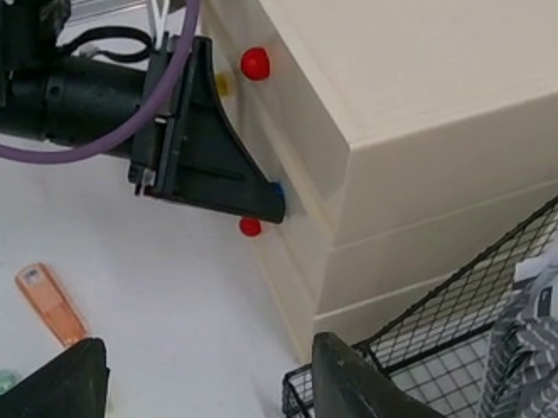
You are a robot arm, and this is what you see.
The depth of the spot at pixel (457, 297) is 461 mm.
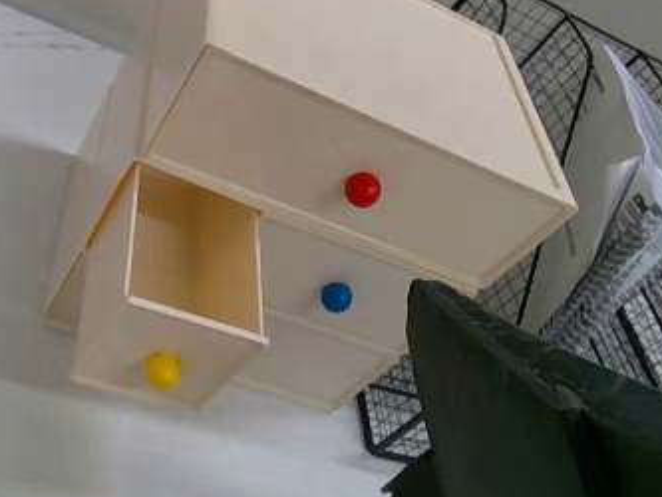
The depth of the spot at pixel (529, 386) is 95 mm.
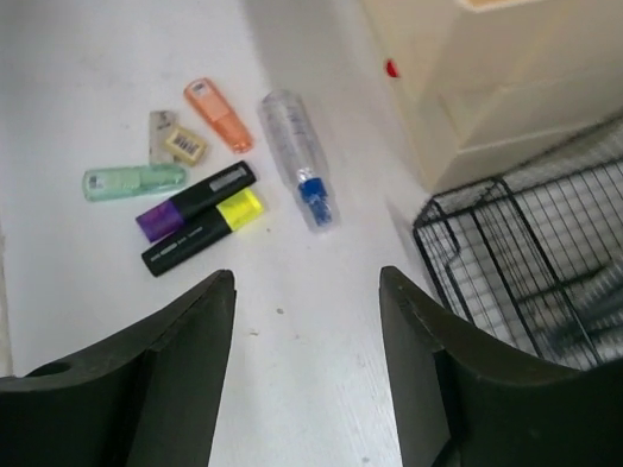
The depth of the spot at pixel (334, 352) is 378 mm.
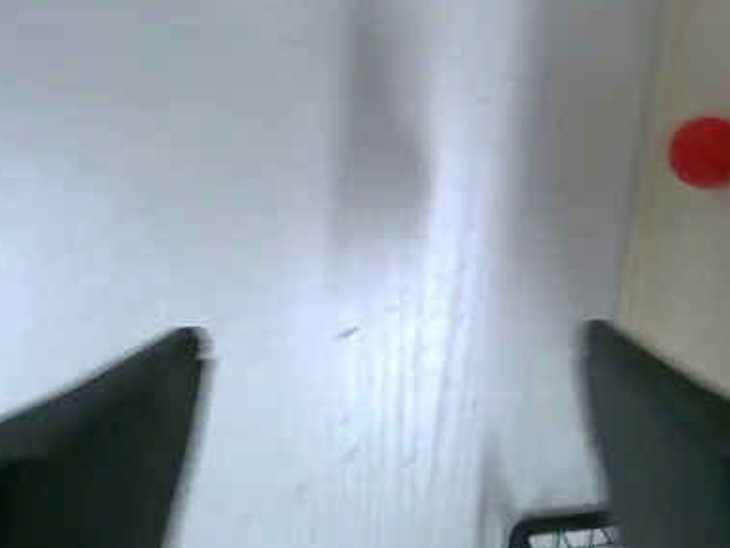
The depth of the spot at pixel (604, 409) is 127 mm.
